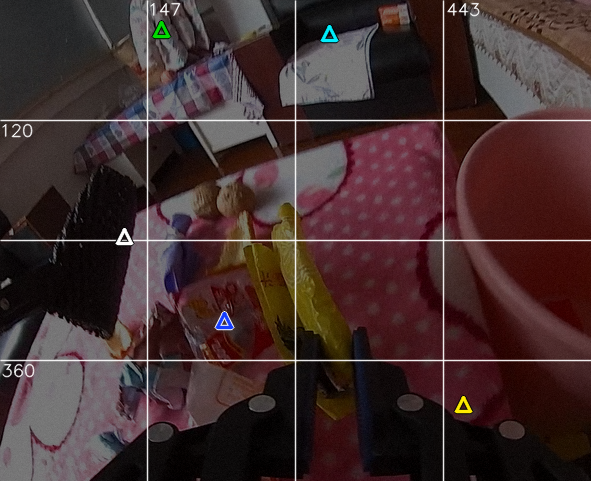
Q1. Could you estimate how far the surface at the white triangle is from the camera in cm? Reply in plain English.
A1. Looks like 18.4 centimeters.

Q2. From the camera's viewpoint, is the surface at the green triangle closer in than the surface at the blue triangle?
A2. no

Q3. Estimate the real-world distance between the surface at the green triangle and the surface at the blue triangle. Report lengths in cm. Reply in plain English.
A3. roughly 176.4 centimeters

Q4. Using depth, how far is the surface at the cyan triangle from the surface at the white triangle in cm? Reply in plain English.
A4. ~160.7 centimeters

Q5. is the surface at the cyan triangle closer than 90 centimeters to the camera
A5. no

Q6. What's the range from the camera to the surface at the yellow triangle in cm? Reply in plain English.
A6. Roughly 12.0 centimeters.

